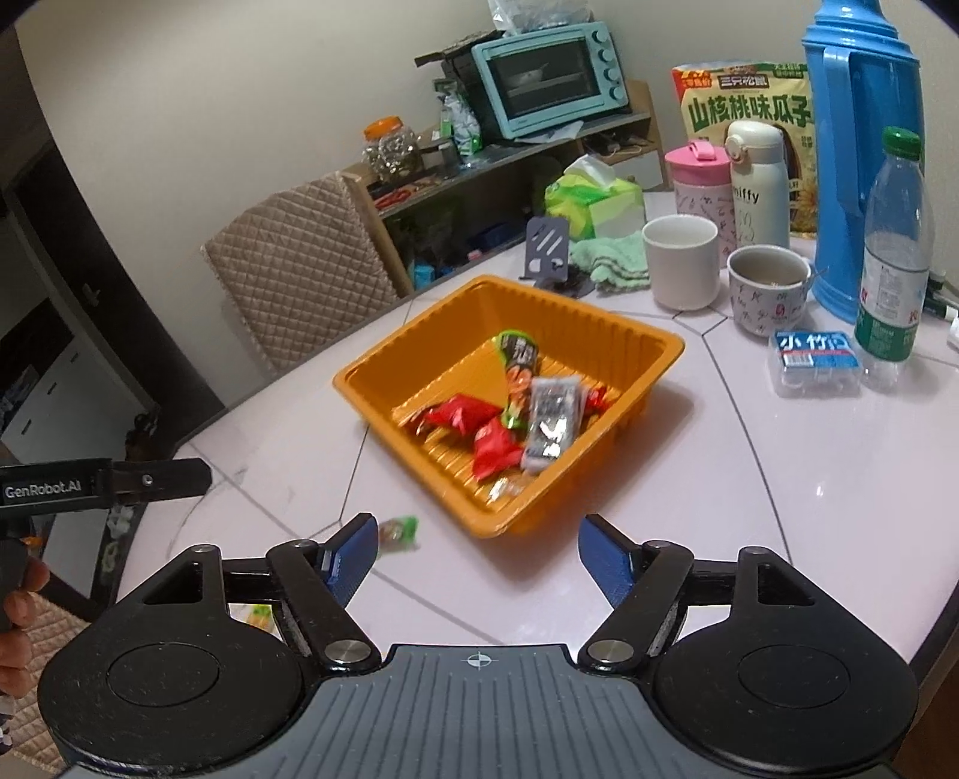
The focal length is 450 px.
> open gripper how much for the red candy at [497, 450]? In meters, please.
0.04 m.
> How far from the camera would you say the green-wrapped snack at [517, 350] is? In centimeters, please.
43 cm.
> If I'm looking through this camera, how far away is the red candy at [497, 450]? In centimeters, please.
36 cm.
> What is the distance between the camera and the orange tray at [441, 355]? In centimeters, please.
50 cm.
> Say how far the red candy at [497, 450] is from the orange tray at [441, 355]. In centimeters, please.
17 cm.
